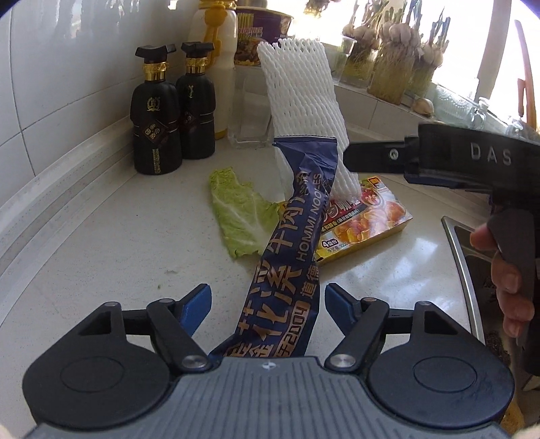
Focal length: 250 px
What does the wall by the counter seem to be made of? Glossy white tiles or panels
Could you figure out which of the counter @ (101,256) and the blue noodle wrapper @ (290,256) is farther away? The counter
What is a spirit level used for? It is used to check whether a surface is perfectly horizontal or vertical.
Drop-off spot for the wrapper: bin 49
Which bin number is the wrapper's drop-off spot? Bin 49
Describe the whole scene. A black gripper reaches over a pale kitchen counter holding a crumpled dark blue wrapper, a green leaf, a white textured sheet and a red and yellow box. Dark bottles with black caps and other containers stand along the back by a white wall. Part of a sink and a hand near a black device can be seen on the right.
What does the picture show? A black gripper over a kitchen counter with a crumpled wrapper, a green leaf, a colourful box and dark bottles.
